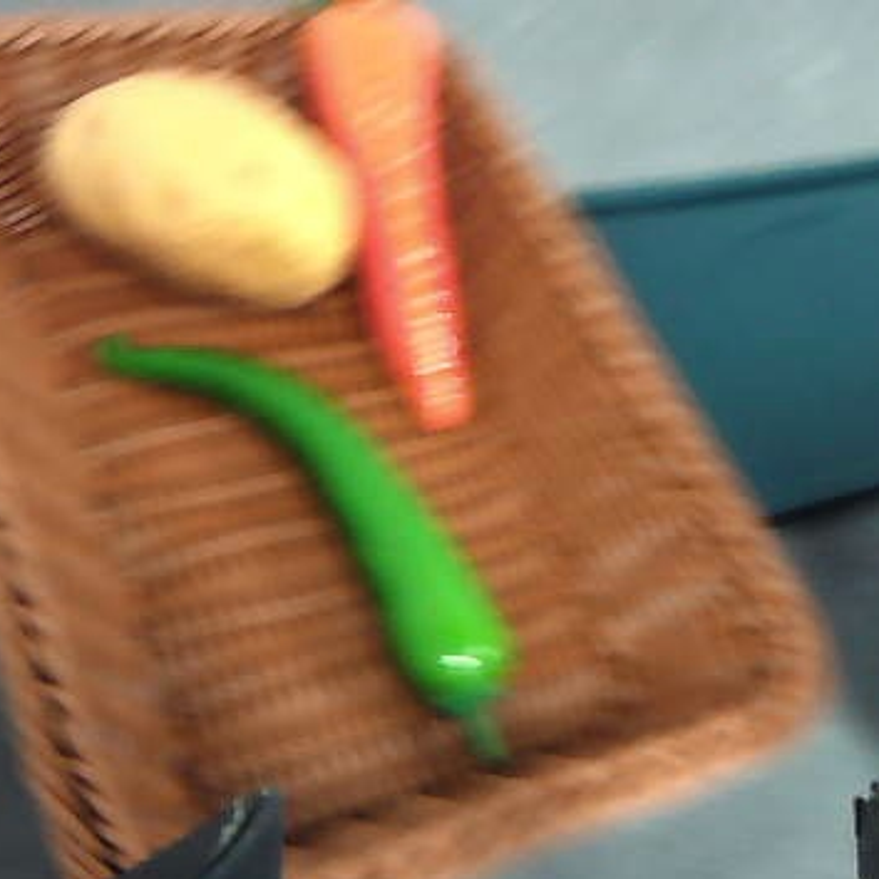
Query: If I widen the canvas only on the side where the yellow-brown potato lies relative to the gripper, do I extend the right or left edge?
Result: left
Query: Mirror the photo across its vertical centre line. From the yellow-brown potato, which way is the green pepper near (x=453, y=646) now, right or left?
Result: left
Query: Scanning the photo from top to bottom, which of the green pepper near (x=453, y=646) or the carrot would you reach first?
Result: the carrot
